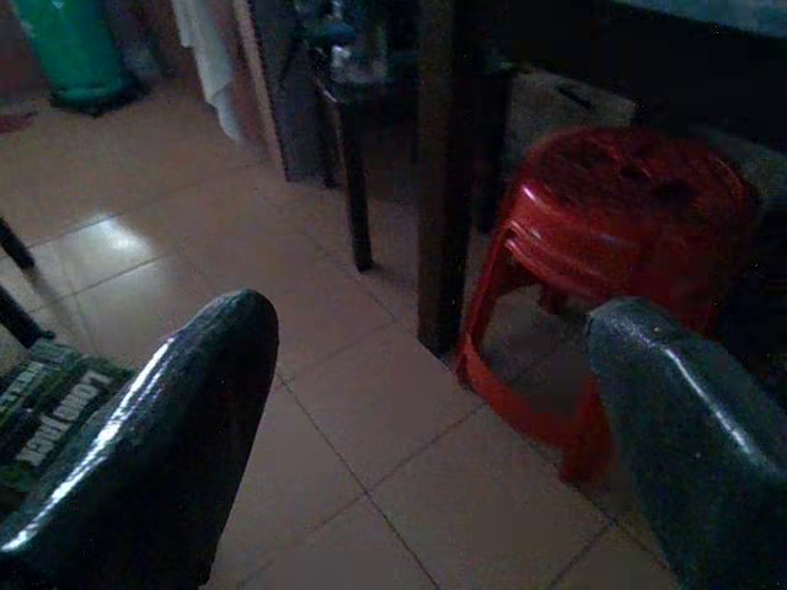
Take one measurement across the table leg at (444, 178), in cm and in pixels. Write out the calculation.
Actual span ≈ 7.8 cm
Opposite edges: (419, 178), (472, 178)
Apparent span = 472 − 419 = 53 px
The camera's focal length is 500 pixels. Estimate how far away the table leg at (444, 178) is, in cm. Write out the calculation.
Distance from the camera = focal length × actual span / apparent span = 500 × 7.8 / 53 = 73.6 cm
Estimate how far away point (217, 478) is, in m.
0.07
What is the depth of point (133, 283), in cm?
112.8
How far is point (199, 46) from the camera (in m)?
1.27
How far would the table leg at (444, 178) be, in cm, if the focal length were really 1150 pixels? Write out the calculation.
Distance from the camera = focal length × actual span / apparent span = 1150 × 7.8 / 53 = 169.2 cm
